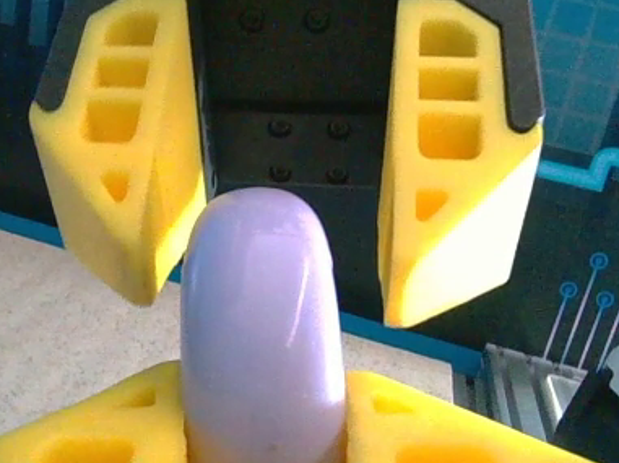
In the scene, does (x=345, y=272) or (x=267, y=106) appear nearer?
(x=267, y=106)

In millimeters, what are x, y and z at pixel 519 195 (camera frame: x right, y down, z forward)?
(35, -6, 110)

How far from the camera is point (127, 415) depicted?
0.074 meters

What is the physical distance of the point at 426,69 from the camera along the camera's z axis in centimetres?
11.6

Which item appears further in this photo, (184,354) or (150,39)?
(150,39)

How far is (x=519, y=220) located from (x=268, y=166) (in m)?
0.081

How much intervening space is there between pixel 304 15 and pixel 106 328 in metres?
0.503

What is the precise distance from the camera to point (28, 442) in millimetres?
67

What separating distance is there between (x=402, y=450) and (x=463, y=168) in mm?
51

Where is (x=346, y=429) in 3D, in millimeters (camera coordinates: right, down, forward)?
(4, 23, 76)

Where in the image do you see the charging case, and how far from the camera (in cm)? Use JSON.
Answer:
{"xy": [260, 387], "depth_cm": 7.1}

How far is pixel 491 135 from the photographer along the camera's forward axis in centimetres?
10.8

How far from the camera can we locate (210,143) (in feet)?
0.540

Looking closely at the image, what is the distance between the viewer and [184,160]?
5.09 inches

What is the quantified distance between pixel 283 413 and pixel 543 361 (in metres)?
0.704

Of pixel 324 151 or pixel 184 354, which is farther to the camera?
pixel 324 151

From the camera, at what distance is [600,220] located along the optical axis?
0.663 metres

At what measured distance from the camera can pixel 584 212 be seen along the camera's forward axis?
2.177ft
